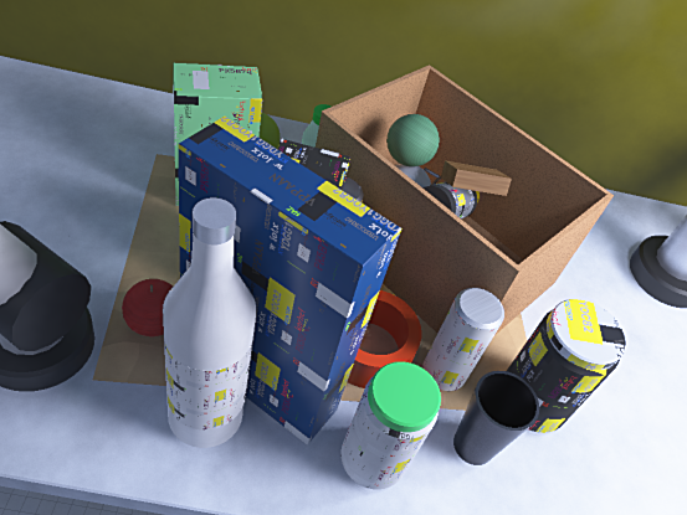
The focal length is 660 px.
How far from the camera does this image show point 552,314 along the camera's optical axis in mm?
662

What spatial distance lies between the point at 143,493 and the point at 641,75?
1028 millimetres

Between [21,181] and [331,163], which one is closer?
[331,163]

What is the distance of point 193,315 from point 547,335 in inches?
14.08

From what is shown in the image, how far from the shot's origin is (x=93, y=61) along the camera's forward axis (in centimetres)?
124.7

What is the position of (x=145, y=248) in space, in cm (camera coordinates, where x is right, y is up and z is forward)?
(-24.4, 1.1, 81.4)

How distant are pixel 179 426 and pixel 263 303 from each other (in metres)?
0.17

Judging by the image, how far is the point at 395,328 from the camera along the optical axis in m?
0.78

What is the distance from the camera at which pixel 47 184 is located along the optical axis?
2.804ft

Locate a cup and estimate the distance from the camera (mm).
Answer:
(503, 407), 690 mm

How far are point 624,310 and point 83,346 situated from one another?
2.242ft

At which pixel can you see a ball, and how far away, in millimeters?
[413,140], 803 millimeters

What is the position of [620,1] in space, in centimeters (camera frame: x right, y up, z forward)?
(44.5, 41.1, 104.5)

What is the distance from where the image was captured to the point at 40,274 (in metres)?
0.59

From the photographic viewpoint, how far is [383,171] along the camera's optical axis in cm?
74.6

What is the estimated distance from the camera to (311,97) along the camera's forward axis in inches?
49.18

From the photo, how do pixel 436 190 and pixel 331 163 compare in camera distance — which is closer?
pixel 331 163

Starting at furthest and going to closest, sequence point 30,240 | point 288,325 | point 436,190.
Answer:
point 436,190
point 30,240
point 288,325

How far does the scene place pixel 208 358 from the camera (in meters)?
0.54

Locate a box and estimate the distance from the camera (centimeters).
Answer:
[290, 267], 52.0 centimeters

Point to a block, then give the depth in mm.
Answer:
(475,178), 785 mm
